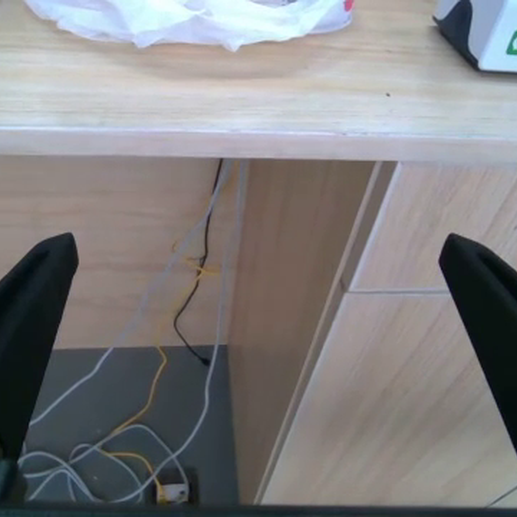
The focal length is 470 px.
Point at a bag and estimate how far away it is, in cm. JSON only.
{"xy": [230, 23], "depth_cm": 30.7}
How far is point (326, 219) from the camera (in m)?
0.42
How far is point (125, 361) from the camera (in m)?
1.21
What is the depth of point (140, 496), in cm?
102.5
